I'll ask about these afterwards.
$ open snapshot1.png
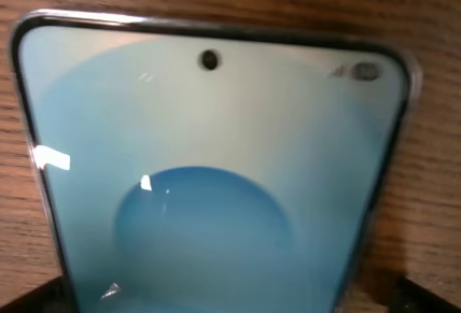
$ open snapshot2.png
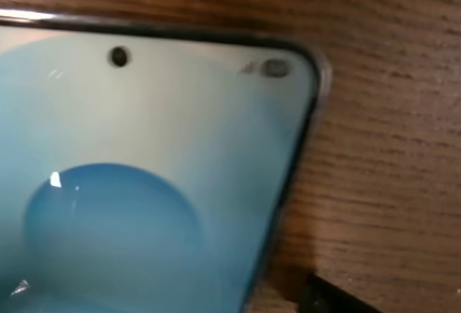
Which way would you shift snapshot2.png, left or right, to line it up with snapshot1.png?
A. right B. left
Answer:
A.
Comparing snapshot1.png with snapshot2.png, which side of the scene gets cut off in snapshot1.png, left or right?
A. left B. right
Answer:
B.
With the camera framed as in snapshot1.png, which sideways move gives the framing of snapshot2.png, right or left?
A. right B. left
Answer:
A.
